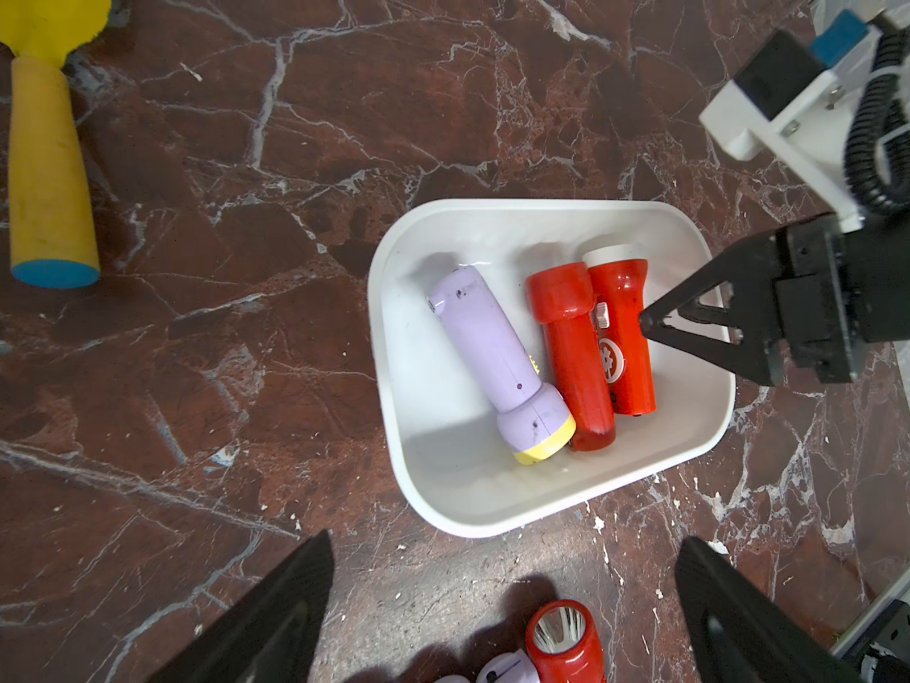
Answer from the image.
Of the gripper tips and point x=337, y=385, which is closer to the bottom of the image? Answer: The gripper tips are closer to the bottom edge than point x=337, y=385.
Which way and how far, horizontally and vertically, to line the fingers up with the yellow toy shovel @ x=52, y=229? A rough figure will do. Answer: 8 inches to the left / 2 inches up.
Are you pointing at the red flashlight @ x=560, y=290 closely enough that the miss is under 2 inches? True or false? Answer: True.
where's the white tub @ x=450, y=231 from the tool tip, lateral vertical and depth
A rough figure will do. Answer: 1 inch to the left / 2 inches up / 6 inches forward.
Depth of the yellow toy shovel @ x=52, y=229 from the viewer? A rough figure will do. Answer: 6 inches.
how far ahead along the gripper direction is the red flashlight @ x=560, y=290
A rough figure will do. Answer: 7 inches.
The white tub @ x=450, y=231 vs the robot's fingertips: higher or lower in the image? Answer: In the image, the white tub @ x=450, y=231 appears higher than the robot's fingertips.
